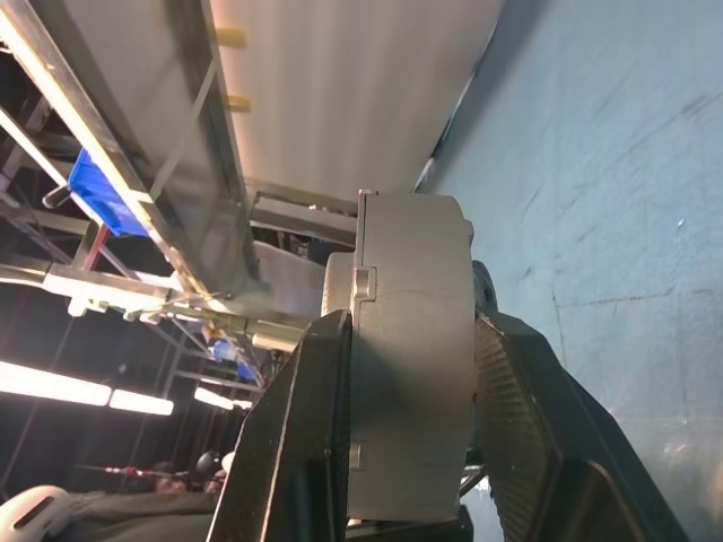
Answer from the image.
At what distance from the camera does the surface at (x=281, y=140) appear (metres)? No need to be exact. ~0.90 metres
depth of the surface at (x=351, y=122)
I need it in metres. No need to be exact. ~0.82 metres
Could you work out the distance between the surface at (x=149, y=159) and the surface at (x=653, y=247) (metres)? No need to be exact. ~0.57 metres
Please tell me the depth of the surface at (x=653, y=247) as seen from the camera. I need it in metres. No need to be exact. ~0.21 metres
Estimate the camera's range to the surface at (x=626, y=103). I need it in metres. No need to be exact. ~0.26 metres
